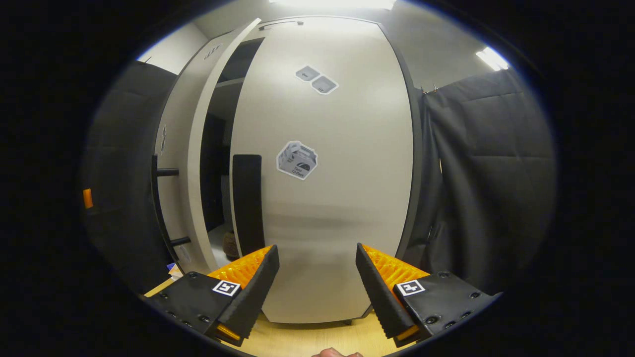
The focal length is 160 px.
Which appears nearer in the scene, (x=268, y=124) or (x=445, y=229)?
(x=268, y=124)

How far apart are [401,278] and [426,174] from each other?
93.8 cm

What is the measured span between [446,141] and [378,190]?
882 millimetres

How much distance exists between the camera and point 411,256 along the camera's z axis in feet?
2.430

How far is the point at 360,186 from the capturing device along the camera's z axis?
0.187 m

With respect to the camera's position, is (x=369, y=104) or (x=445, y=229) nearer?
(x=369, y=104)

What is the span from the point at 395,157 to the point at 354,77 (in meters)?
0.138

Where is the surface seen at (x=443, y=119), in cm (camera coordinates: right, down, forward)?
(77.7, -43.6, 66.6)

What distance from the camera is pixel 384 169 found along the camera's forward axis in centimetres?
18.8

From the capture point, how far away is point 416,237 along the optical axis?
0.753 metres

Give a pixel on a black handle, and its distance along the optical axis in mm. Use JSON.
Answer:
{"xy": [247, 203], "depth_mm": 140}

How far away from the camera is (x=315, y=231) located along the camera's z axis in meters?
0.188

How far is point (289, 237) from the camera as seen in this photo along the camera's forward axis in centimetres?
18.5

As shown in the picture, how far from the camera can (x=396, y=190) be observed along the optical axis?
0.192 meters

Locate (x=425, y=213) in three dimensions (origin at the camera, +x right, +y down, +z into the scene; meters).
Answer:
(0.630, 0.211, 0.754)

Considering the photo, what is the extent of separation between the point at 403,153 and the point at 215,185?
19.78 inches

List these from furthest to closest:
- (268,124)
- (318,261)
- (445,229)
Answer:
(445,229), (318,261), (268,124)

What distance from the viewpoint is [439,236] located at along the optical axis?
2.151 ft
